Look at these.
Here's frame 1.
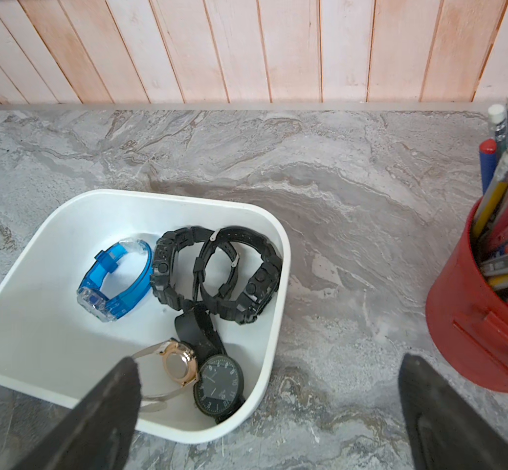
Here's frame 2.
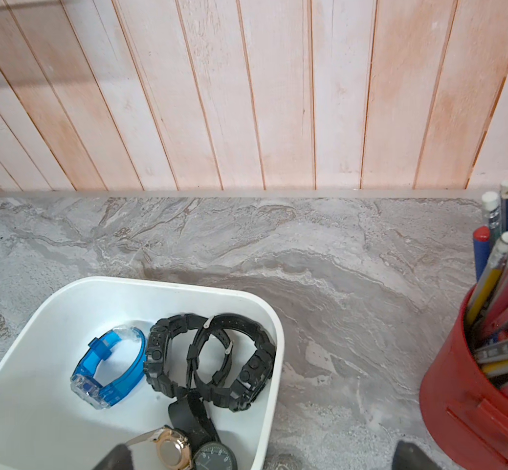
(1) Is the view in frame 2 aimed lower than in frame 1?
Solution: no
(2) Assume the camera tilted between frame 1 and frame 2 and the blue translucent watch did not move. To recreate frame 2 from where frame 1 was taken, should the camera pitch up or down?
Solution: up
